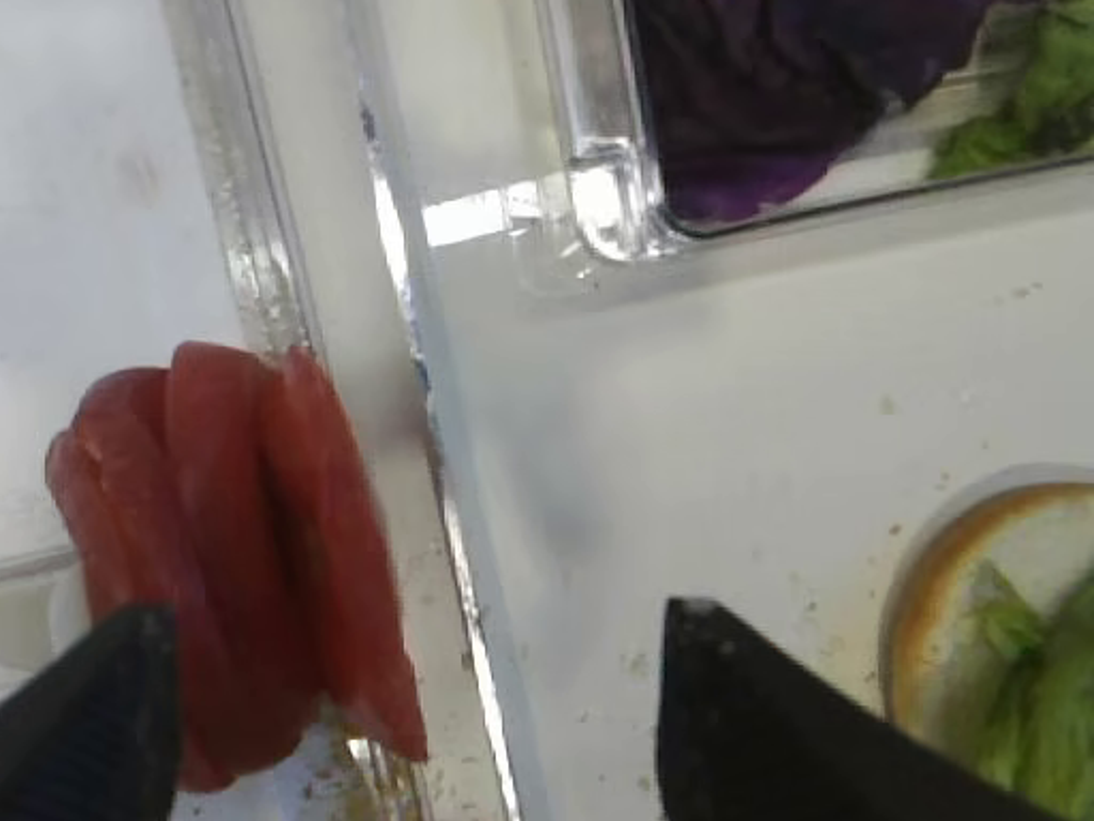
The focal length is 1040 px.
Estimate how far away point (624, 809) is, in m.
0.24
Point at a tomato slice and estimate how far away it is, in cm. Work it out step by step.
Position in the image: (212, 381)
Opposite edges: (209, 344), (275, 762)
Size in the image = √((275 - 209)² + (762 - 344)²) = 423 px
True size ≈ 8.1 cm
Distance from the camera = focal length × true size / size in the image = 1040 × 8.1 / 423 = 19.9 cm
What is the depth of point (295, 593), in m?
0.19
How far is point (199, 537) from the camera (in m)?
0.18
